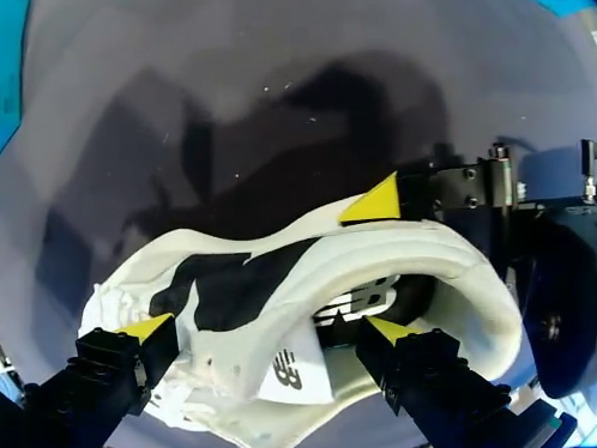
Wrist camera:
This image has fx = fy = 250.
depth of the tongue near (277,365):
3.6 inches.
the spot at pixel (188,307) to the tongue near (277,365) dist:
2.0 inches.
point-to-point distance the spot at pixel (77,279)–the spot at pixel (311,50):
11.3 inches.
